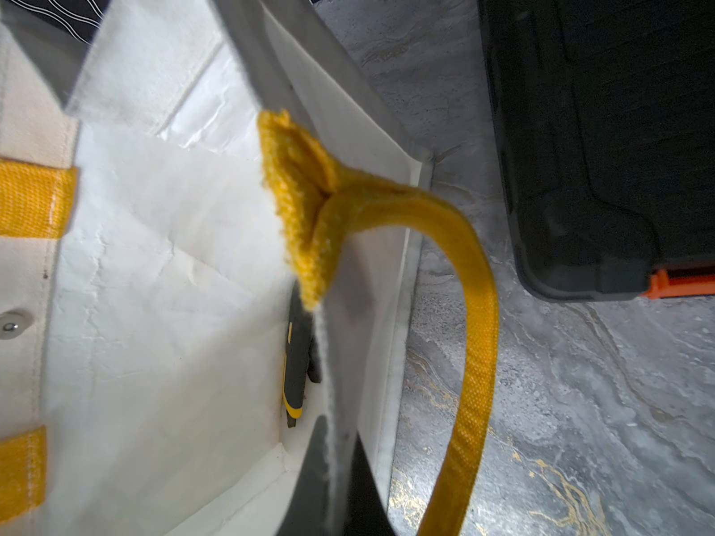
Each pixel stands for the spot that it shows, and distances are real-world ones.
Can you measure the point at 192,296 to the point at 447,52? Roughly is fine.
~31 centimeters

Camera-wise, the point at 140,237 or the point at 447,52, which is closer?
the point at 140,237

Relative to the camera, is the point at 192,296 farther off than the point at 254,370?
no

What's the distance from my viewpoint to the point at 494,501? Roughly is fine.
~24 centimeters

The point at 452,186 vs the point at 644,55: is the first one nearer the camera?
no

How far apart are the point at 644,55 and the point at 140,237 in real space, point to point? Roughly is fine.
~30 centimeters

